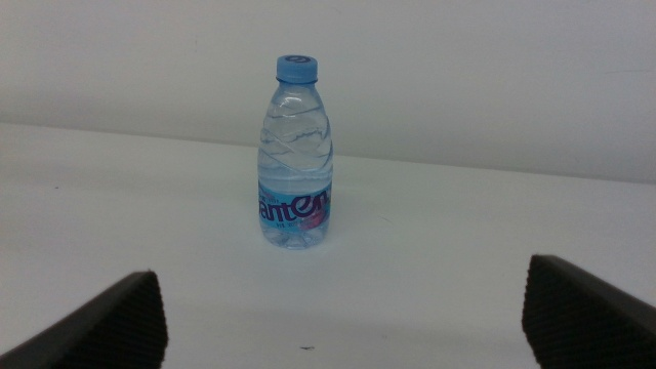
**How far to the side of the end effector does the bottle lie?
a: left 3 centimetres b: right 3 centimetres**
a

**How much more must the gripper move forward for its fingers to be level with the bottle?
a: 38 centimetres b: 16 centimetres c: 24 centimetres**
c

